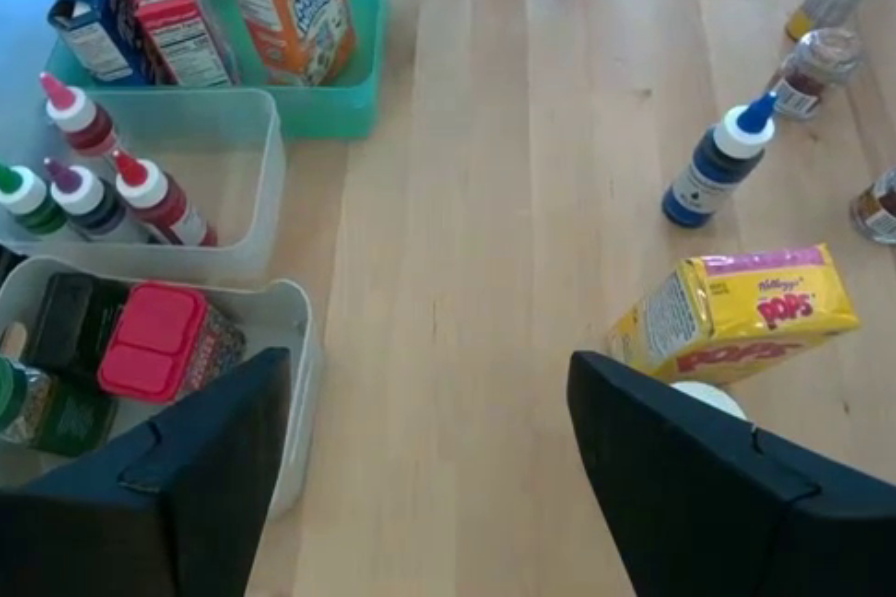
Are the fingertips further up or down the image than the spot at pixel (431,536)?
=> up
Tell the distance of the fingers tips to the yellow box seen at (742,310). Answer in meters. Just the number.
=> 0.219
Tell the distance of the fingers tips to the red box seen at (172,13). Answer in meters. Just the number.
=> 0.368
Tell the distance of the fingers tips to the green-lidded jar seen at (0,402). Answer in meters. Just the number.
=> 0.279
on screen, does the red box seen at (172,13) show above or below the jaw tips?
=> above
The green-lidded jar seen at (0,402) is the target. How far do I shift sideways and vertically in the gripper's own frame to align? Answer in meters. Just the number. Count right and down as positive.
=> [-0.199, 0.110]
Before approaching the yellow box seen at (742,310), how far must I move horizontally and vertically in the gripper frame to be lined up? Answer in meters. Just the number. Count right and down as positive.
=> [0.154, 0.051]
